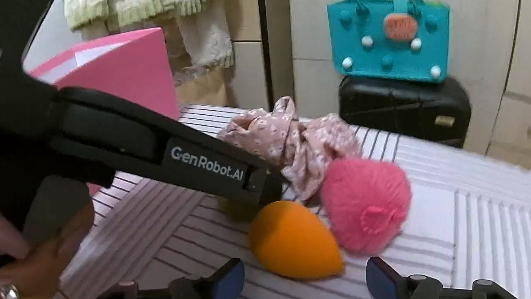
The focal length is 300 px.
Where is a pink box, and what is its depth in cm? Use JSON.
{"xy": [127, 65], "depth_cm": 22.4}
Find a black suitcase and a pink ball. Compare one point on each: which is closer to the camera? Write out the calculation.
Black suitcase: pixel (428, 111), depth: about 66.9 cm
Pink ball: pixel (365, 195), depth: about 16.3 cm
Comparison: 16.3 < 66.9
Answer: pink ball
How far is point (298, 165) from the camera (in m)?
0.18
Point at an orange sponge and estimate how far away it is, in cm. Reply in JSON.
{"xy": [290, 240], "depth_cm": 14.5}
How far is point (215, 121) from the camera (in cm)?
30.1
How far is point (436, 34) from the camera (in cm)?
58.6
